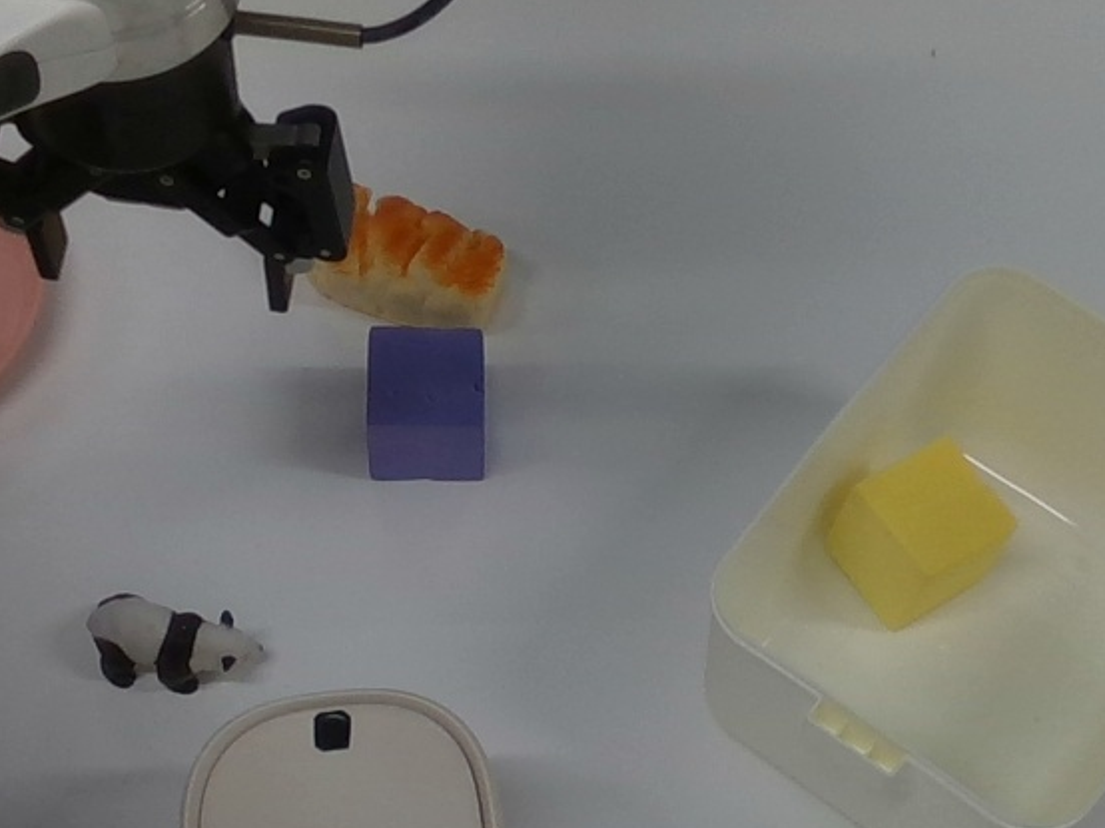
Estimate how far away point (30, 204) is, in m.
0.674
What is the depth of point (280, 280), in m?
0.702
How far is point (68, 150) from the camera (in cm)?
60.1
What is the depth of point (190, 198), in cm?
64.6
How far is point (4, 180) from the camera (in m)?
0.678
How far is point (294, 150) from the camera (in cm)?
63.4
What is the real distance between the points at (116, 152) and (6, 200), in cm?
10.6
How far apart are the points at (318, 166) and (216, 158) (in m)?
0.036
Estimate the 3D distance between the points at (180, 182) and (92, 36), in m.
0.110
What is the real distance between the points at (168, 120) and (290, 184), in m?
0.064
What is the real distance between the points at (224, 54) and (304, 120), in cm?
4.9
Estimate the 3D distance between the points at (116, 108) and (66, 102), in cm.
1.6
